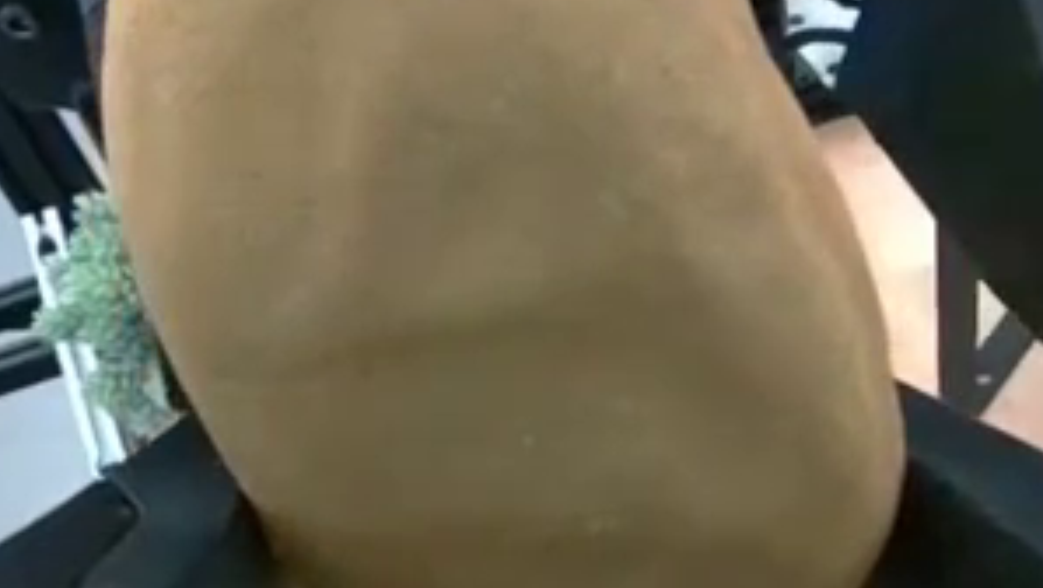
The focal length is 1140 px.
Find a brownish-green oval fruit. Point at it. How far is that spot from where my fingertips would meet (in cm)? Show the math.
Where the fingertips would meet: at (543, 384), depth: about 10.9 cm
Brownish-green oval fruit: at (488, 218), depth: about 6.5 cm
Ahead = object depth - fingertip depth = 6.5 - 10.9 = -4.4 cm
Right of the fingertips: about -0.7 cm
Down from the fingertips: about -1.7 cm
Total distance = sqrt(ahead^2 + right^2 + down^2) = sqrt((-4.4)^2 + (-0.7)^2 + (-1.7)^2) = 4.8 cm
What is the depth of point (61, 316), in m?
0.495
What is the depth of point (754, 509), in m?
0.070
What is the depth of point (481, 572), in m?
0.073
